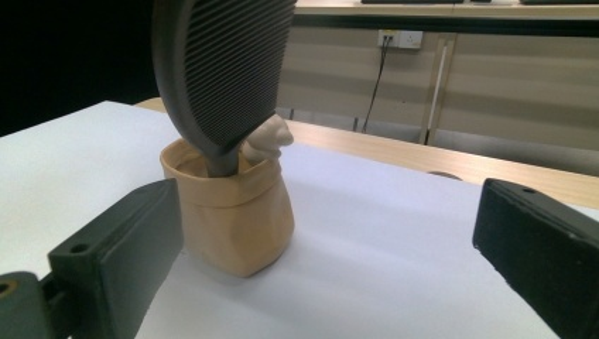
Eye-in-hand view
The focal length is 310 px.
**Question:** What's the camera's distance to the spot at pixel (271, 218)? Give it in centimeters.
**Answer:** 19.8 cm.

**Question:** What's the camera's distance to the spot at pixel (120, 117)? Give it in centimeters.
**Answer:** 46.7 cm.

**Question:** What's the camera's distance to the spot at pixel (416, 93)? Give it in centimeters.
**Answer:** 133.5 cm.

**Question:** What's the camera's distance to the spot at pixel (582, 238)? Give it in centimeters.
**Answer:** 6.3 cm.

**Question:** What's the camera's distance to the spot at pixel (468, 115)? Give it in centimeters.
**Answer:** 127.1 cm.

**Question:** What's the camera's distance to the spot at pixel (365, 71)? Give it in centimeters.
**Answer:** 138.0 cm.

